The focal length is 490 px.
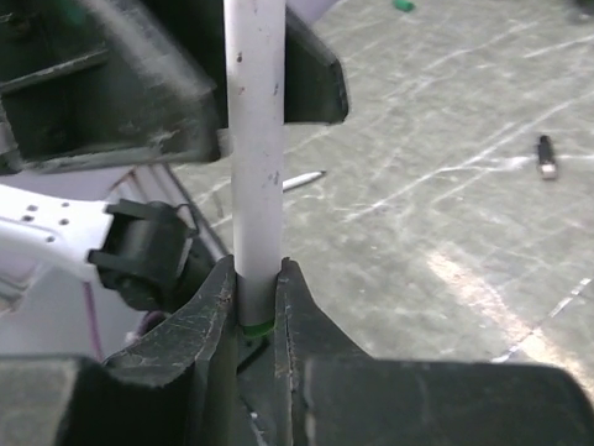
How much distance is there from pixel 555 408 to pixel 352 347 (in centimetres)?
4.9

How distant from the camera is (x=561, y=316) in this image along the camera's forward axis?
0.363 metres

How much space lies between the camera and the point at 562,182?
0.413 meters

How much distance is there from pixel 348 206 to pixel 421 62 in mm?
199

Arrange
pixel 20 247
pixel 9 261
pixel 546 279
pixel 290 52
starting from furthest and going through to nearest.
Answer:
1. pixel 9 261
2. pixel 20 247
3. pixel 546 279
4. pixel 290 52

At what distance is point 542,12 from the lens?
514 mm

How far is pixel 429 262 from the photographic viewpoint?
1.421ft

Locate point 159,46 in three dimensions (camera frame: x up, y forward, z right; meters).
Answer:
(0.034, 0.091, -0.026)

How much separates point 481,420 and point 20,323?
76.7cm

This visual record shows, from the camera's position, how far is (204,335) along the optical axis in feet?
0.283

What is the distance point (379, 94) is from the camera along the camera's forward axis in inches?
22.33

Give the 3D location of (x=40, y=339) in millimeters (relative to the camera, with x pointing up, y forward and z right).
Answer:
(-155, 633, -343)

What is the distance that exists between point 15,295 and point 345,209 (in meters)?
0.516

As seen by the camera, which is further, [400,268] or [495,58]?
[495,58]

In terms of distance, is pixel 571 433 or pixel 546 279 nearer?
pixel 571 433

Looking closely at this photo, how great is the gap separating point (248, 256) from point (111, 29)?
61mm

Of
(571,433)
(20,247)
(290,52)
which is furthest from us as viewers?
(20,247)

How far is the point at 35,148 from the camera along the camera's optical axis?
0.133m

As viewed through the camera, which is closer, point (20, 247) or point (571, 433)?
point (571, 433)

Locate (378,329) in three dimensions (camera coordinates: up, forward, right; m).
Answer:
(-0.091, 0.423, 0.070)

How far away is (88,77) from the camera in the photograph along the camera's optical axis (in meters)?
0.122

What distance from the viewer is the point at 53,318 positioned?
2.098 feet

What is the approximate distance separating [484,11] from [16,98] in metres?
0.555
